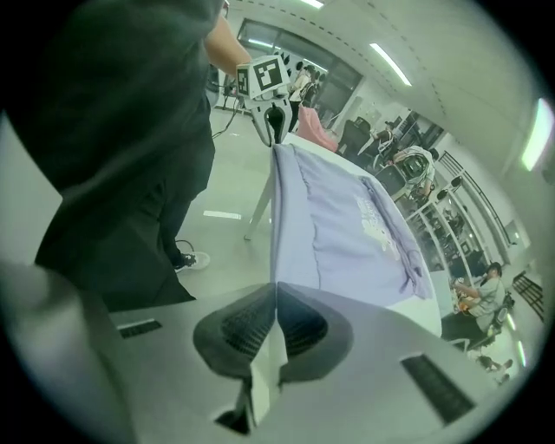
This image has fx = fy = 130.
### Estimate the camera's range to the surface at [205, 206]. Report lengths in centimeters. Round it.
102

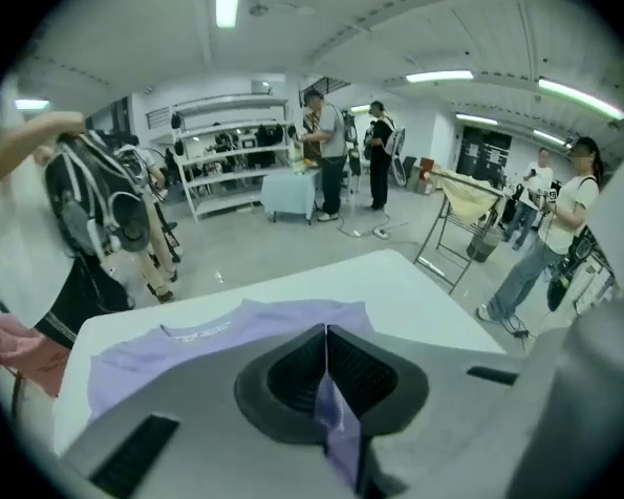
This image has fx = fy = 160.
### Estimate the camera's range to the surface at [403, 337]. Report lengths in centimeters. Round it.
19

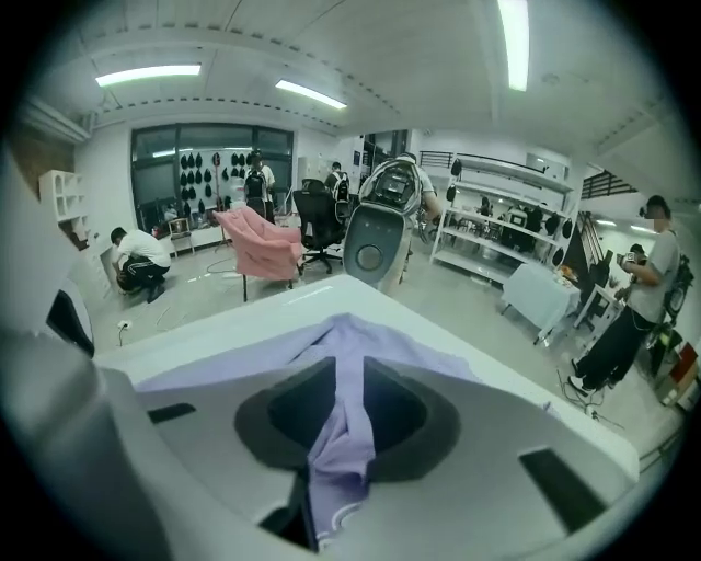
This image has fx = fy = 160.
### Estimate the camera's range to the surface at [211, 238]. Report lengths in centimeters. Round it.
273

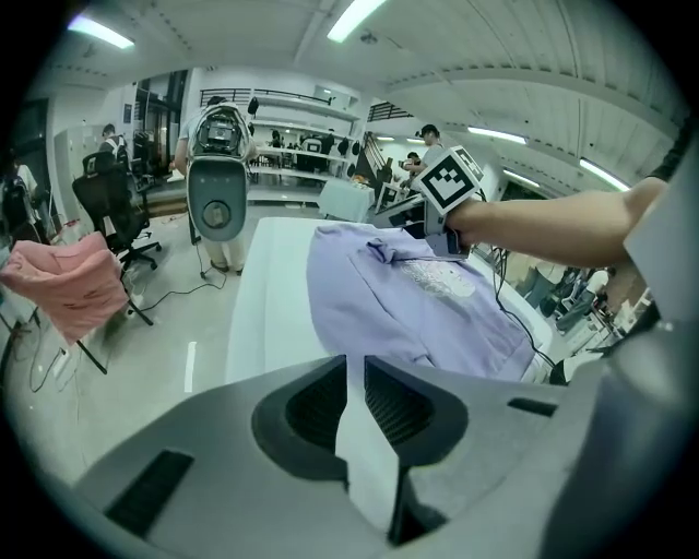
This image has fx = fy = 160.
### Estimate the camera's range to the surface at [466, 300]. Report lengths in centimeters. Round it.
33

